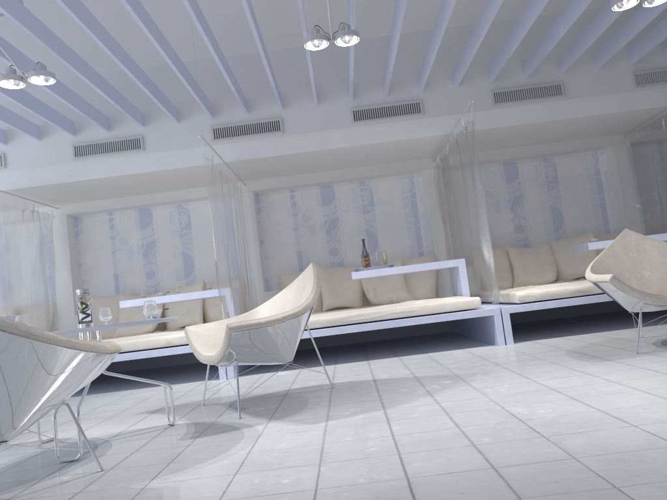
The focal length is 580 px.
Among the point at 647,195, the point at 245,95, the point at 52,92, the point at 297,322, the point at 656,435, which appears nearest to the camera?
the point at 656,435

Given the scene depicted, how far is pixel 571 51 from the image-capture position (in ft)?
17.7

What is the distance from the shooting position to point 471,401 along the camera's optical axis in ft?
8.41

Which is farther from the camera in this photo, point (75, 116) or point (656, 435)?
point (75, 116)

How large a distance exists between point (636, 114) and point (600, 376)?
4.08 metres

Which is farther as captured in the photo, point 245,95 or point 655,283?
point 245,95

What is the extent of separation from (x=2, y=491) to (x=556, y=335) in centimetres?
407

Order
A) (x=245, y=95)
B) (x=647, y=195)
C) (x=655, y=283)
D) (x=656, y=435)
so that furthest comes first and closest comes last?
(x=647, y=195) > (x=245, y=95) > (x=655, y=283) > (x=656, y=435)

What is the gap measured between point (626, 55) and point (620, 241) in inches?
108

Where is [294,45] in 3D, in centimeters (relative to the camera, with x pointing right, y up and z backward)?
(-39, 204, -576)

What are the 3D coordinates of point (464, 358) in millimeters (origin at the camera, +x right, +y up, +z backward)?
(920, -761, -4051)

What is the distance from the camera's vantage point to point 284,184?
6.71 meters

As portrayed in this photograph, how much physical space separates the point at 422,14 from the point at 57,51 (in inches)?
127

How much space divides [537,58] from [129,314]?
195 inches

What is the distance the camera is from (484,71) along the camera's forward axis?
5746 millimetres

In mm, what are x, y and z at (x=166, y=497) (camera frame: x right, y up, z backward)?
(-500, -740, -1728)

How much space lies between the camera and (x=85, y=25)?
12.2ft

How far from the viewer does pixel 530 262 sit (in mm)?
6383

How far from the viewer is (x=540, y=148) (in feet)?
21.9

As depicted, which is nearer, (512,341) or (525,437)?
(525,437)

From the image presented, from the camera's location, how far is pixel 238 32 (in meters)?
5.35

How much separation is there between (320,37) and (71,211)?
4.28 m

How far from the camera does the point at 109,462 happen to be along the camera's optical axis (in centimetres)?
226
